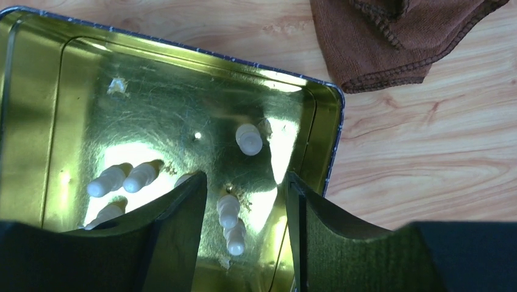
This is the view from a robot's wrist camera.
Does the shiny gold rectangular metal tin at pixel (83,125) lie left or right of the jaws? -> Left
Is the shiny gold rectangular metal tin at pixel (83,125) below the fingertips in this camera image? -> No
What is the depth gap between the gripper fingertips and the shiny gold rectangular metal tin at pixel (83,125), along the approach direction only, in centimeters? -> 4.0 centimetres
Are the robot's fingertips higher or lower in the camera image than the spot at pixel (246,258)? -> Higher
